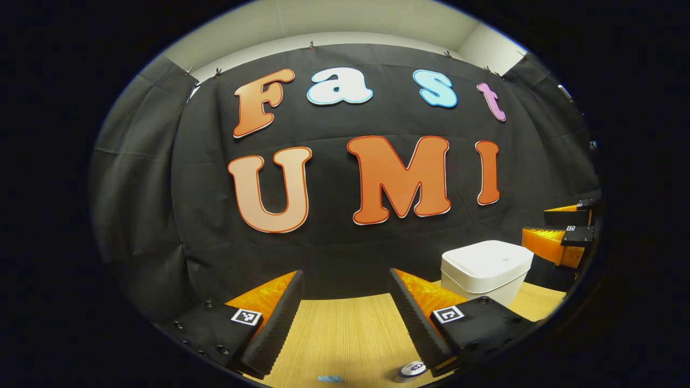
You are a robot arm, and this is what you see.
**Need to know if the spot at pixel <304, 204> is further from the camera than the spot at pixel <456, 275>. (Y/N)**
Y

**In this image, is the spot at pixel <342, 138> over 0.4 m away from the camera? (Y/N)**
Y

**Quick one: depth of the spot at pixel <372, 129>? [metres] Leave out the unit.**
0.550

